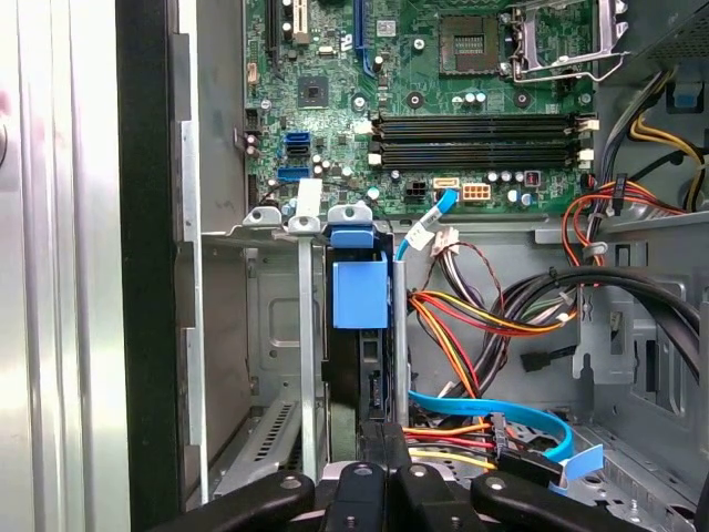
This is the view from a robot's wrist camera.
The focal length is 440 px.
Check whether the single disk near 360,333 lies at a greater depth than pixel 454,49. no
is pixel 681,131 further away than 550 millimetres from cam no
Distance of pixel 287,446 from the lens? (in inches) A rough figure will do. 9 inches
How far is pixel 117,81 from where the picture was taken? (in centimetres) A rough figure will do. 15 centimetres
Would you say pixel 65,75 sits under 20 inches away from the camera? yes
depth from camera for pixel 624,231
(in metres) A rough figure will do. 0.27 metres
